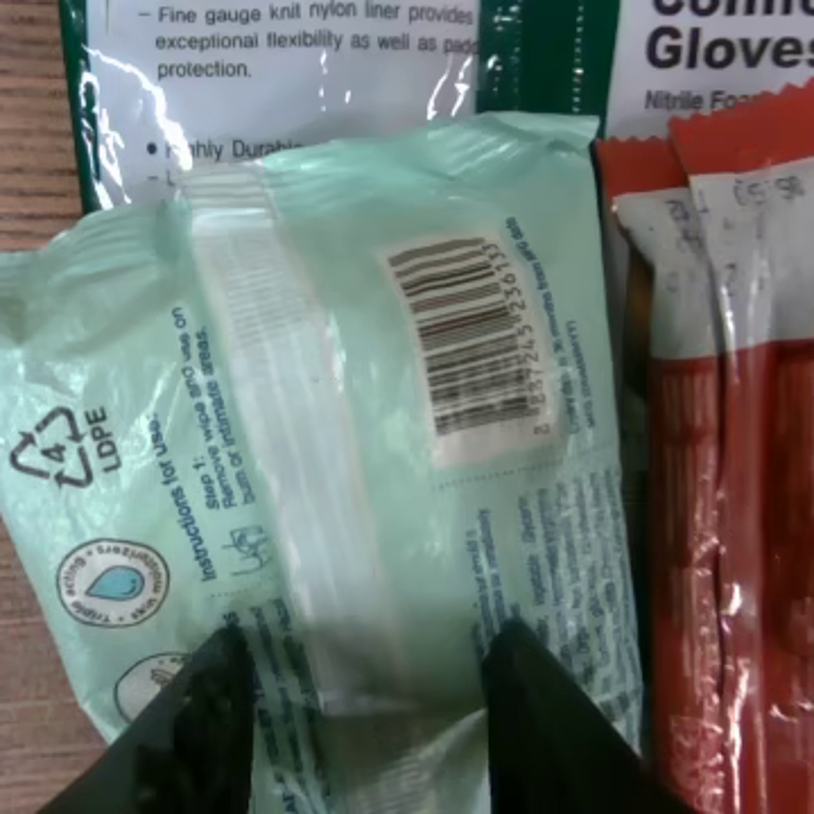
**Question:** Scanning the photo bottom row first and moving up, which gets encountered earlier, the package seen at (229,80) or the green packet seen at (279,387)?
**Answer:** the green packet

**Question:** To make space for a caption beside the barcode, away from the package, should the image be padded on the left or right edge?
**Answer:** right

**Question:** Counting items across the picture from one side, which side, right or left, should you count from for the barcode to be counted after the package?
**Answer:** left

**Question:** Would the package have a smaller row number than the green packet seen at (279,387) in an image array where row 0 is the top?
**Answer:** yes

